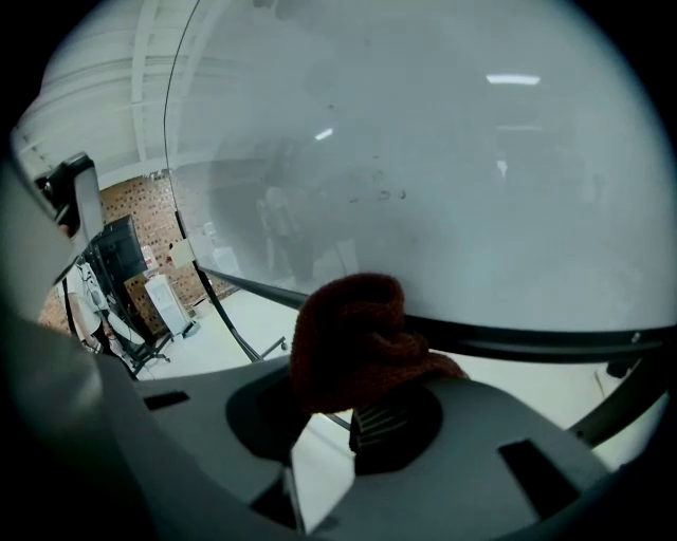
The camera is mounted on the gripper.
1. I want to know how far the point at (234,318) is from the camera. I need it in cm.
Approx. 192 centimeters
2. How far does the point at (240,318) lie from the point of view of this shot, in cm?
Approx. 188 centimeters
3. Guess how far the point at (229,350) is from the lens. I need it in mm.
Approx. 1477 millimeters
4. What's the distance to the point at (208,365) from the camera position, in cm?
Approx. 126 centimeters
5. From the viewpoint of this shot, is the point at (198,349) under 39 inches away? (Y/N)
N
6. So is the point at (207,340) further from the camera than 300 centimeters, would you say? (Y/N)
N
